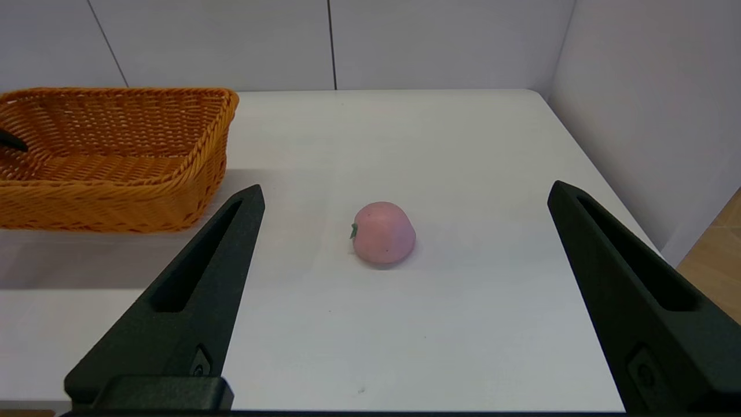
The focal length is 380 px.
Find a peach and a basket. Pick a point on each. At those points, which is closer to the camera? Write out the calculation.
Peach: at (382, 231), depth ≈ 33.9 cm
Basket: at (116, 156), depth ≈ 49.3 cm
Compare the depths: 33.9 < 49.3
Answer: peach
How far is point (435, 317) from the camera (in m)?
0.320
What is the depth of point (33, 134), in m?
0.462
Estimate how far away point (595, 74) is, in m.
0.540
